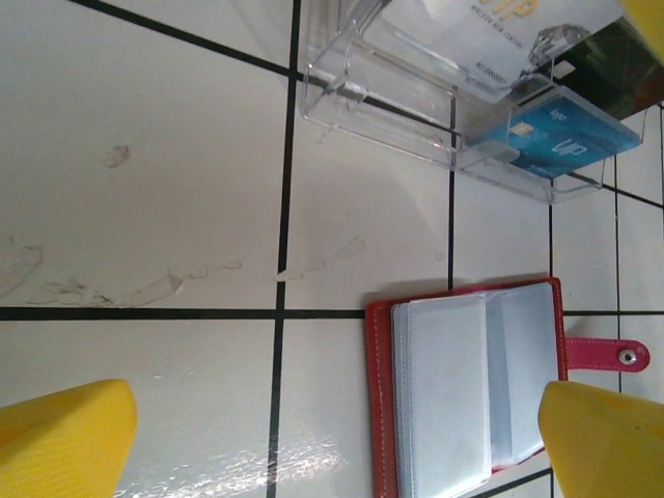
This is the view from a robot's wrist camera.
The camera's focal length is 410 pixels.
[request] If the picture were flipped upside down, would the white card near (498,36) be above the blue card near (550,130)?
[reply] no
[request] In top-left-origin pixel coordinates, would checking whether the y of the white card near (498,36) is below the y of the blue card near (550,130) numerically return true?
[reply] yes
